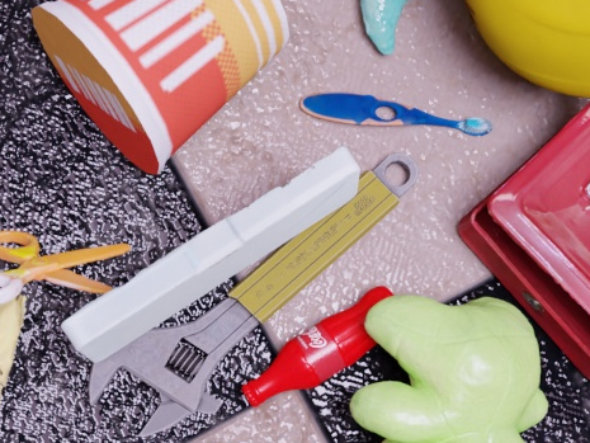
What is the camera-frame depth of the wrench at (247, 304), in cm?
78.9
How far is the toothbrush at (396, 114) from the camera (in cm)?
80.3
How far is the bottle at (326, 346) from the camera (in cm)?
78.1
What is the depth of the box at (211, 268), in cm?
72.8
